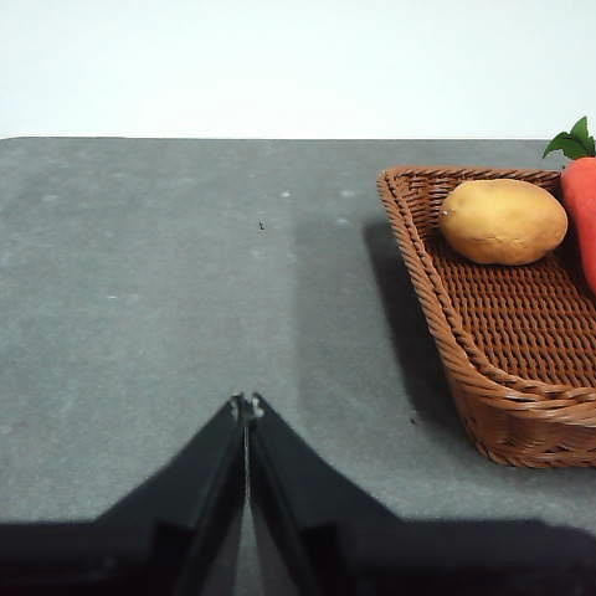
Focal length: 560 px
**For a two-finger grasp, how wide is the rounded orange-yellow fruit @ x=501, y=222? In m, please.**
The rounded orange-yellow fruit @ x=501, y=222 is roughly 0.061 m across.

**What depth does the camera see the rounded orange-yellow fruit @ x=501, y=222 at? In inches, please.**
The camera is separated from the rounded orange-yellow fruit @ x=501, y=222 by 15.1 in.

